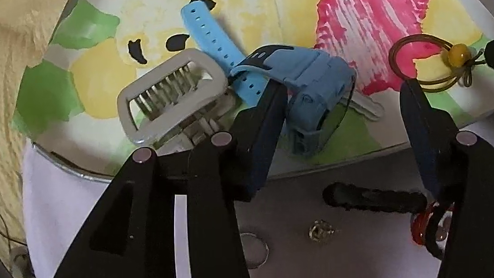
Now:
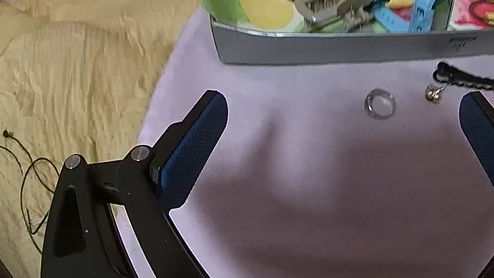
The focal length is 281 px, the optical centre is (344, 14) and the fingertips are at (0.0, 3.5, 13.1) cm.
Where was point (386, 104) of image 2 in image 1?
[259, 246]
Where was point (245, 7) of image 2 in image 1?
[78, 85]
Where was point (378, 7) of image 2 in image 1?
[243, 80]
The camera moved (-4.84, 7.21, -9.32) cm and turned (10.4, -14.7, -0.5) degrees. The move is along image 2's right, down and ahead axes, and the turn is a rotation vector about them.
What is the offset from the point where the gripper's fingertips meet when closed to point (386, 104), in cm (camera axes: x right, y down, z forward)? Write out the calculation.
Match in image 1: (259, 246)
Lens distortion: too large to triangulate
Depth ≈ 17.6 cm
Right of the camera ≈ 2.8 cm
Down from the camera ≈ 5.9 cm
Offset = (right, down, depth) - fingertips = (2.8, 5.9, 17.6) - (0.0, 3.5, 13.1) = (2.8, 2.4, 4.5) cm
Would the fingertips close on that exact spot? no
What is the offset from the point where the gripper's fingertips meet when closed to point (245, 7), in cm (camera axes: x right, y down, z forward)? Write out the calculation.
Match in image 1: (78, 85)
Lens distortion: too large to triangulate
Depth ≈ 23.5 cm
Right of the camera ≈ -8.7 cm
Down from the camera ≈ -0.6 cm
Offset = (right, down, depth) - fingertips = (-8.7, -0.6, 23.5) - (0.0, 3.5, 13.1) = (-8.7, -4.1, 10.4) cm
Would the fingertips close on that exact spot? no
